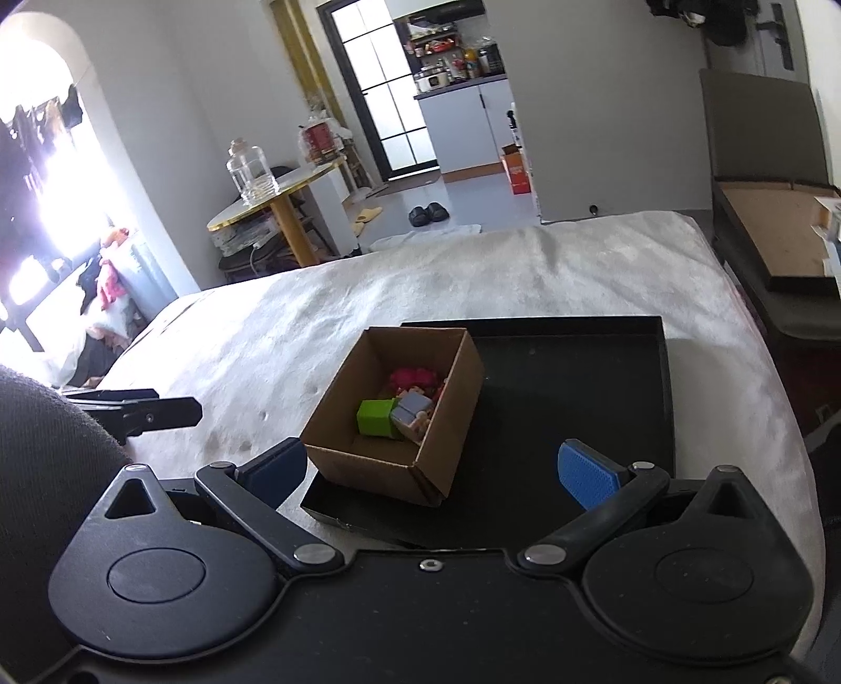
**the depth at the cardboard box at [398, 469]? No need to be exact. Reply in plain English.**
Looking through the camera, the cardboard box at [398, 469] is about 34 centimeters away.

**Please tell me the depth of the black tray at [591, 381] as seen from the camera. No need to be exact. Reply in plain English.**
The camera sees the black tray at [591, 381] at a depth of 45 centimeters.

**The cardboard box at [398, 469]: how wide? No need to be exact. Reply in plain English.**
From the image, the width of the cardboard box at [398, 469] is estimated at 17 centimeters.

**Give me the direct distance from the green block at [375, 412] to the black tray at [591, 381]. No need to be exact. Reply in plain English.**
distance from the green block at [375, 412] to the black tray at [591, 381] is roughly 27 centimeters

**Depth estimate for the green block, please. No need to be exact. Reply in plain English.**
The distance from the camera to the green block is 45 centimeters.

